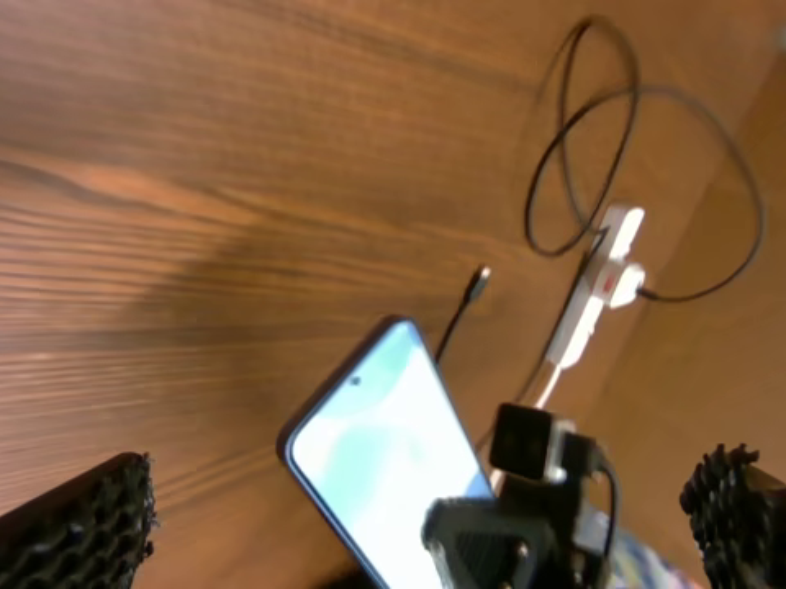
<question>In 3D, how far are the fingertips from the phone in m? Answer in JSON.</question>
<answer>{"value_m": 0.120}</answer>
